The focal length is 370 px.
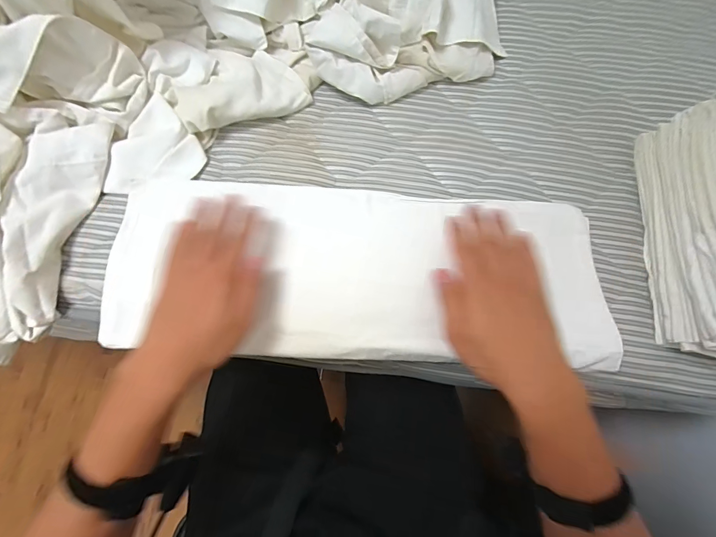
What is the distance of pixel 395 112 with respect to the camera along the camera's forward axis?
51.6cm

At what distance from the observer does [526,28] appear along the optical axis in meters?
0.57

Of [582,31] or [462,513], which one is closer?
[462,513]

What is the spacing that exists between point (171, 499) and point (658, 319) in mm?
558

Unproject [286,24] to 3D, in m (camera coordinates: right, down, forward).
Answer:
(-0.103, -0.348, 0.523)

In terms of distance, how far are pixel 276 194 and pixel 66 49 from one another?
29.5 centimetres

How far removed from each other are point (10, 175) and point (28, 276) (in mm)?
129

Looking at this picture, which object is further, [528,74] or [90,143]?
[528,74]

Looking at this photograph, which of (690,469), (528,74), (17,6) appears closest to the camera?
(17,6)

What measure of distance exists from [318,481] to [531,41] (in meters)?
0.70

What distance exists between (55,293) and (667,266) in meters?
0.70

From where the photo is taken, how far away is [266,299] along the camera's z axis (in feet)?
1.27

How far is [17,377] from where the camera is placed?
1.19 meters

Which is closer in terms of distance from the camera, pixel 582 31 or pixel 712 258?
pixel 712 258

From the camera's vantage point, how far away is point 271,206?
415 millimetres

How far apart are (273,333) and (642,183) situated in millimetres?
503

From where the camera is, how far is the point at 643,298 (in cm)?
44.1

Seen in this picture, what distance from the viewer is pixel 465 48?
50.6 cm

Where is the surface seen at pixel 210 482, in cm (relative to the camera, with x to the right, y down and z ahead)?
(-20.9, 30.2, 51.8)

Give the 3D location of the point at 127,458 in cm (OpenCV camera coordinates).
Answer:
(-19.5, 16.1, 31.0)

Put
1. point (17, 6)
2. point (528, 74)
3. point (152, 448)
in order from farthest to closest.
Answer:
point (528, 74) → point (17, 6) → point (152, 448)

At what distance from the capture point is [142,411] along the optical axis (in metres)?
0.31

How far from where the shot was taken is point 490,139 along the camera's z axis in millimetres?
505
